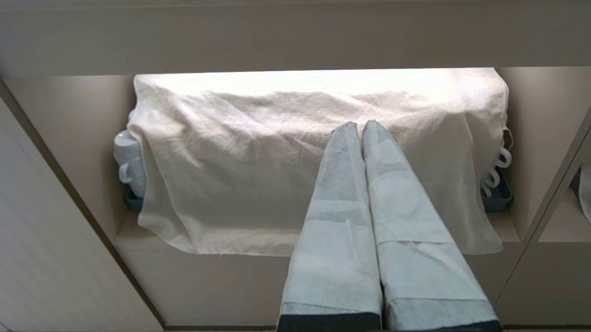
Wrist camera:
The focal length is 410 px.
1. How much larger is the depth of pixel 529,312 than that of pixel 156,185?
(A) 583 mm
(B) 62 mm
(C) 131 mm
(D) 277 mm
(C) 131 mm
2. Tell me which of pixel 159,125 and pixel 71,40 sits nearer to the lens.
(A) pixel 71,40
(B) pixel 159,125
(A) pixel 71,40
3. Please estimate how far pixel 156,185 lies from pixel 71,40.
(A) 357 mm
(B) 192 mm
(A) 357 mm
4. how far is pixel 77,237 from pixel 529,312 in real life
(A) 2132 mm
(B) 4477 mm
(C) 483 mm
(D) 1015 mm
(D) 1015 mm
